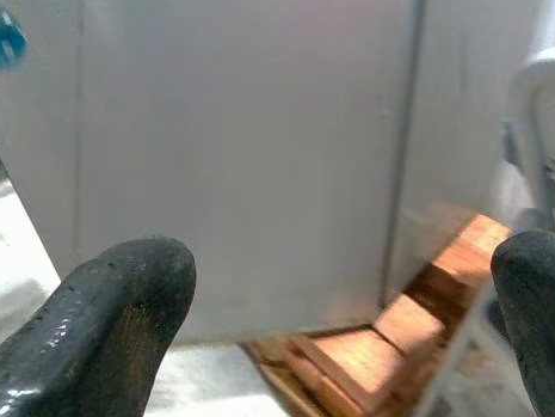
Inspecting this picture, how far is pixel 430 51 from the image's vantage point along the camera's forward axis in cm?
52.8

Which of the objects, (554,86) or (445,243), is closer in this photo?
(554,86)

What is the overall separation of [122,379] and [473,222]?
0.984 m

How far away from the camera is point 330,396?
808mm

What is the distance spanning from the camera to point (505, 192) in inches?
37.79

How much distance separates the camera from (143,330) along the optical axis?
0.079 meters

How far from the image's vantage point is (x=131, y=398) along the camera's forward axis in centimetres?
7.7

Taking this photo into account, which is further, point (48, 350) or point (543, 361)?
point (543, 361)

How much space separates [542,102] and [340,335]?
0.516 m

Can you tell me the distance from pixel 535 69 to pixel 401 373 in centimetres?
57.1

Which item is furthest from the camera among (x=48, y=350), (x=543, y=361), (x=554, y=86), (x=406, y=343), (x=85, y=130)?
(x=406, y=343)

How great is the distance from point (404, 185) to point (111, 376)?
0.595 meters

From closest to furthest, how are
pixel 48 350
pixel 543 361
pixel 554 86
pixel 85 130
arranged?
pixel 48 350 → pixel 543 361 → pixel 554 86 → pixel 85 130

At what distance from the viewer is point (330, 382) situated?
79.7cm

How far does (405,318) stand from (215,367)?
40.5cm

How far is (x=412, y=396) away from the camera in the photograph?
0.863m

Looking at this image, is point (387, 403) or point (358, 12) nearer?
point (358, 12)

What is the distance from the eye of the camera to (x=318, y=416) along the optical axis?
32.57 inches

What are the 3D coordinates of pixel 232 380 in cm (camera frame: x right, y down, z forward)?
(-9.0, 34.0, 94.9)

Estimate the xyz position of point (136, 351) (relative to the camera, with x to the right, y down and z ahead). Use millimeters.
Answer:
(-22, 23, 77)

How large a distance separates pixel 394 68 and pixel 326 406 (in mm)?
591

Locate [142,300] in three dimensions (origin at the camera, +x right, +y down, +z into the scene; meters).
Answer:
(-0.021, 0.015, 0.077)

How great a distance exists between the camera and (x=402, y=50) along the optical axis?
0.500 m
